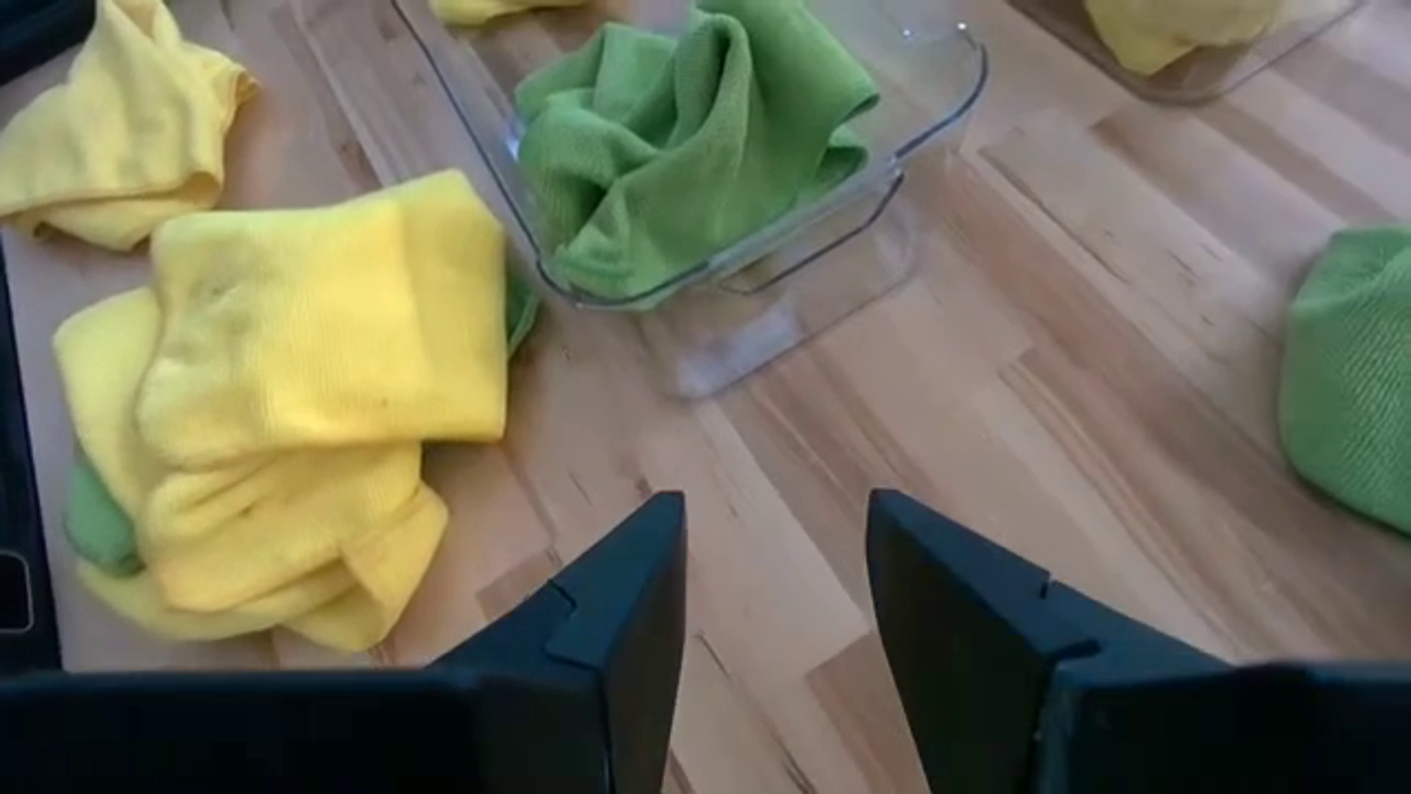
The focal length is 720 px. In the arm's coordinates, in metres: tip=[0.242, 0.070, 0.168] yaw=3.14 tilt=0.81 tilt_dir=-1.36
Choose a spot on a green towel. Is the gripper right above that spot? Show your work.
Green towel: at (688, 140)
Going straight down, the gripper lands at: (849, 641)
Gap right in the image ≈ -0.046 m
Gap up in the image ≈ 0.186 m
Image right, in the arm's axes = (cos(yaw), sin(yaw)) = (cos(3.14), sin(3.14)) = (-1.000, 0.002)
Image up, in the arm's axes = (-sin(yaw), cos(yaw)) = (-0.002, -1.000)
Move = gap right · image right + gap up · image up = -0.046 · (-1.000, 0.002) + 0.186 · (-0.002, -1.000) = (0.046, -0.186) m
Goal = tip + move = (0.242, 0.070) + (0.046, -0.186) = (0.288, -0.116) m
Distance to move = √(0.046² + (-0.186)²) = 0.192 m
Lined up (within 0.02 m)? 0.192 ≥ 0.02, so no
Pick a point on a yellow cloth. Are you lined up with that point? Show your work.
Yellow cloth: at (292, 528)
Going straight down, the gripper lands at: (849, 641)
Gap right in the image ≈ -0.215 m
Gap up in the image ≈ 0.042 m
Image right, in the arm's axes = (cos(yaw), sin(yaw)) = (cos(3.14), sin(3.14)) = (-1.000, 0.002)
Image up, in the arm's axes = (-sin(yaw), cos(yaw)) = (-0.002, -1.000)
Move = gap right · image right + gap up · image up = -0.215 · (-1.000, 0.002) + 0.042 · (-0.002, -1.000) = (0.215, -0.042) m
Goal = tip + move = (0.242, 0.070) + (0.215, -0.042) = (0.457, 0.028) m
Distance to move = √(0.215² + (-0.042)²) = 0.219 m
Lined up (within 0.02 m)? 0.219 ≥ 0.02, so no
